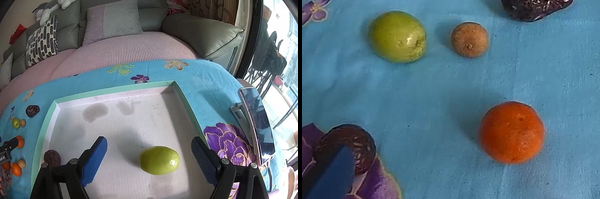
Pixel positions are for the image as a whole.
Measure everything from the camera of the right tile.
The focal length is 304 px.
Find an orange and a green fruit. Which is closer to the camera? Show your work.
Orange: at (511, 132), depth ≈ 15.2 cm
Green fruit: at (397, 35), depth ≈ 20.9 cm
Comparison: 15.2 < 20.9
Closer: orange
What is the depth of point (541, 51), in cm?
21.1
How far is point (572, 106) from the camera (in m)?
0.183
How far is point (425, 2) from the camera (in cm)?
25.7
